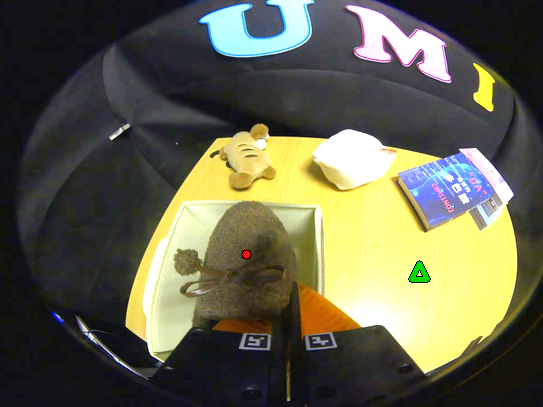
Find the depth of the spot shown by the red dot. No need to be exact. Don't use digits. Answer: five inches
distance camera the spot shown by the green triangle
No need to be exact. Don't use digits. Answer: ten inches
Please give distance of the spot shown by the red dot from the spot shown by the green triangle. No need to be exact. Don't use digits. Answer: fourteen inches
